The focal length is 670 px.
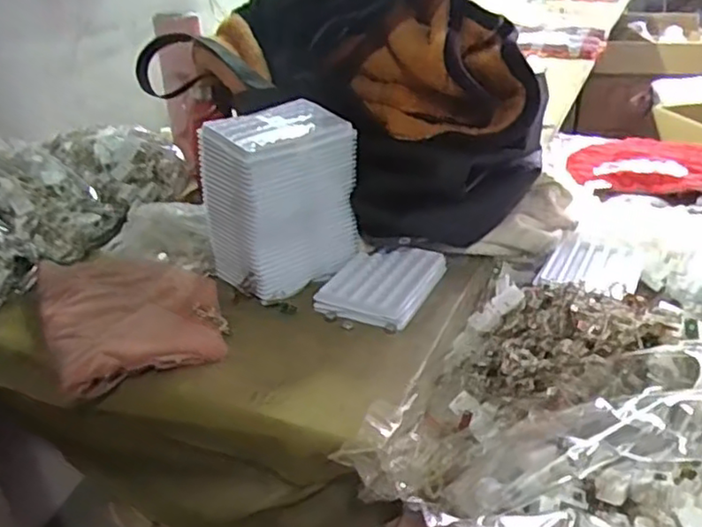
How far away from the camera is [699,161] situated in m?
1.064

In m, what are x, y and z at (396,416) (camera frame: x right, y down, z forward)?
(0.035, 0.117, 0.512)

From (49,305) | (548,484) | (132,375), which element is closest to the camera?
(548,484)

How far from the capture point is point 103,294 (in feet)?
2.033

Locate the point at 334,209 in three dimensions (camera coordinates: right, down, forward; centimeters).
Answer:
(-1.6, -5.4, 67.4)

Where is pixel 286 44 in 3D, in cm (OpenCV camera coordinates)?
(-7.4, -25.2, 77.6)

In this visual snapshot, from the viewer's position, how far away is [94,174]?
802 mm

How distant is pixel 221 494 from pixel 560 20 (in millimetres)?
1890

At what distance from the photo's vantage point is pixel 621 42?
2567 millimetres

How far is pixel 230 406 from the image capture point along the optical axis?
0.535 metres

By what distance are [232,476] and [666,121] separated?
1.808 m

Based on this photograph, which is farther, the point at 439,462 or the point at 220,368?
the point at 220,368

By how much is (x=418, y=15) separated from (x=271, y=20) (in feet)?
0.602

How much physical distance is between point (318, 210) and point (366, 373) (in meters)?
0.190

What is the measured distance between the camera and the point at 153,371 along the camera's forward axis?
549mm

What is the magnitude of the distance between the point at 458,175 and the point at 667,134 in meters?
1.556

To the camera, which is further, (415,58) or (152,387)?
(415,58)

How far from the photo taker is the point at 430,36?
26.59 inches

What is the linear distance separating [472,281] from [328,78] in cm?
25.5

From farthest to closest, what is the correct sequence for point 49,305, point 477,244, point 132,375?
point 477,244 > point 49,305 > point 132,375

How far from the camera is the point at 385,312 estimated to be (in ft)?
2.046

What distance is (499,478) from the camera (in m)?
0.469

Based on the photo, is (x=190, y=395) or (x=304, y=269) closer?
(x=190, y=395)
